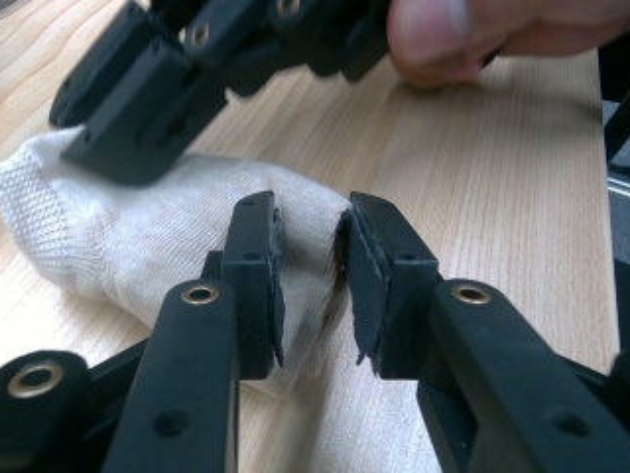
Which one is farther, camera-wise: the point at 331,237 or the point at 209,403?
The point at 331,237

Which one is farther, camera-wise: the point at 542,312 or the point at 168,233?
The point at 542,312

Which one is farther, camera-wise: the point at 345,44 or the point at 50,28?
The point at 50,28

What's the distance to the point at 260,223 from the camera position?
8.6 cm

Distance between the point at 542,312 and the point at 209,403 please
11.7 cm

